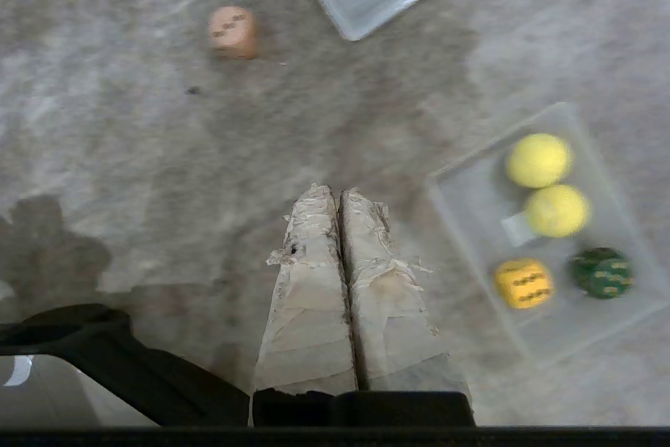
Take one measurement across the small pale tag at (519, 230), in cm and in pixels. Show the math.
True span ≈ 4.1 cm
Opposite edges: (512, 215), (526, 243)
Span in pixels = √((526 - 512)² + (243 - 215)²) = 31 px
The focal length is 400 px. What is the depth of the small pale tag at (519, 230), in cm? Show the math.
Distance = focal length · true span / span in pixels = 400 · 4.1 / 31 = 52.9 cm
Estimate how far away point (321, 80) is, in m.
0.530
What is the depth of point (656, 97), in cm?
50.7
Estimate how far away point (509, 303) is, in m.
0.506
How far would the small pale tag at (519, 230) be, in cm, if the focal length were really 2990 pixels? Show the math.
Distance = focal length · true span / span in pixels = 2990 · 4.1 / 31 = 395.5 cm
